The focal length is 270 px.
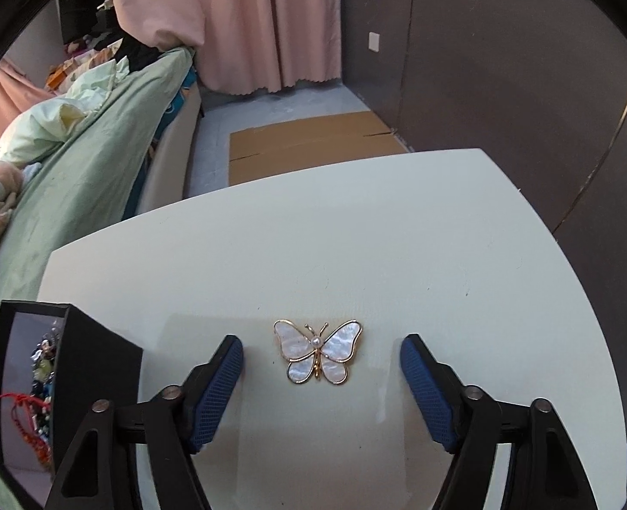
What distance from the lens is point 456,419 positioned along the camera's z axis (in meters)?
0.060

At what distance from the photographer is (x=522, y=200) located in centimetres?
16.3

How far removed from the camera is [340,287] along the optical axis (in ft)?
0.448

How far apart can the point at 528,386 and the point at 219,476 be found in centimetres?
16.2

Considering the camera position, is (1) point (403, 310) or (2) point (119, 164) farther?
(2) point (119, 164)

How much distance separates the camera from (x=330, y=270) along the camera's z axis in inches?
5.62

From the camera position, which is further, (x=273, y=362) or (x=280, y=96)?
(x=280, y=96)

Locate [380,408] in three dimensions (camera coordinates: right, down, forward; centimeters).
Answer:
(3.0, 6.8, 10.1)

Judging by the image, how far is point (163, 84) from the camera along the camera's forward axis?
59.4 centimetres

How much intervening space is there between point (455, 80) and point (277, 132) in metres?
0.739

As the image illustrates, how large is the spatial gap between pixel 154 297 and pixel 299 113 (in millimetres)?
1220

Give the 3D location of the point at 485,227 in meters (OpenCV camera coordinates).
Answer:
(0.115, -0.020, 0.151)

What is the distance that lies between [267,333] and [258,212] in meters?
0.081

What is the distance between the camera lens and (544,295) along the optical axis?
119 millimetres

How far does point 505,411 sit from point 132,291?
202mm

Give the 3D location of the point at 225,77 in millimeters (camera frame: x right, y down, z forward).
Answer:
(-471, -959, 1137)

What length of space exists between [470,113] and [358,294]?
26.78 inches

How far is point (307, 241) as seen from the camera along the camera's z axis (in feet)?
0.507

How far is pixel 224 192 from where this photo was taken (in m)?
0.185

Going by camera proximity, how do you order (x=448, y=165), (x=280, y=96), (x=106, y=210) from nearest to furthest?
(x=448, y=165) < (x=106, y=210) < (x=280, y=96)

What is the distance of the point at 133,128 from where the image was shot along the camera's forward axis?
1.401ft

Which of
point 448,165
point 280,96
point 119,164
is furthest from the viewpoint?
point 280,96

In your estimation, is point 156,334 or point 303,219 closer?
point 156,334
